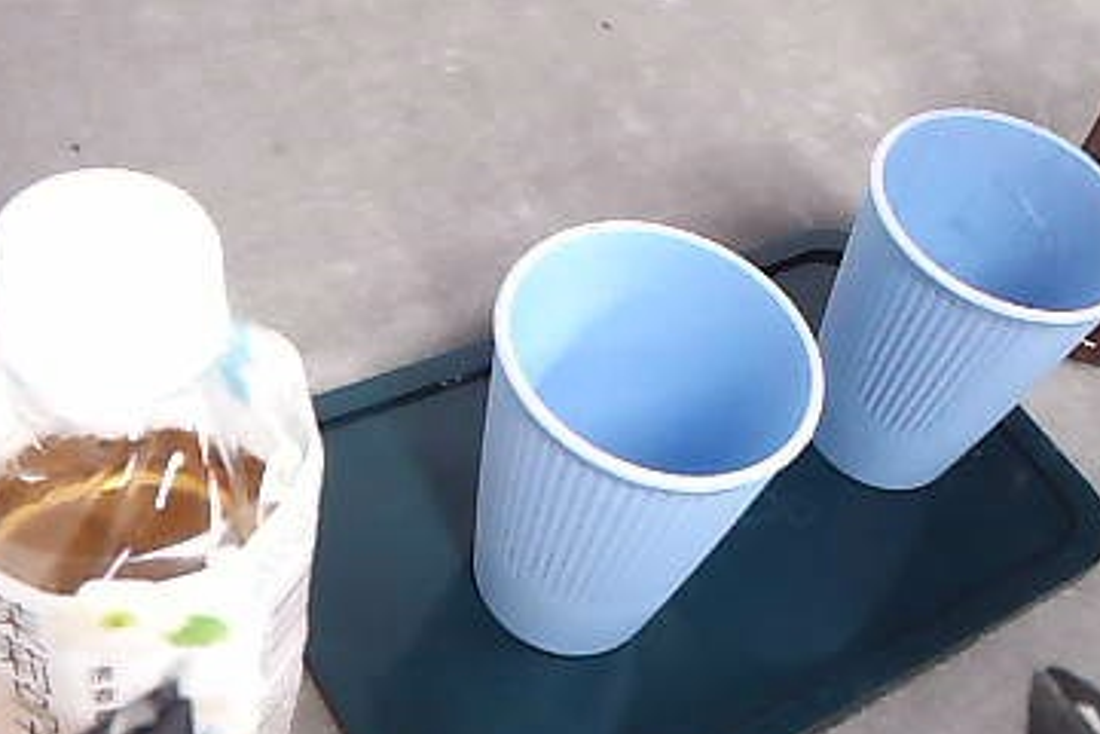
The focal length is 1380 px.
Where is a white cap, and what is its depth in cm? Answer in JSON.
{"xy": [108, 267], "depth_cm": 19.1}
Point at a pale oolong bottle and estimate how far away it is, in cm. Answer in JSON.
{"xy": [114, 441], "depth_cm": 20.6}
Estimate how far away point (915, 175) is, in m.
0.429
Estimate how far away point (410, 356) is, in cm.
46.1
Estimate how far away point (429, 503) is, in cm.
42.3
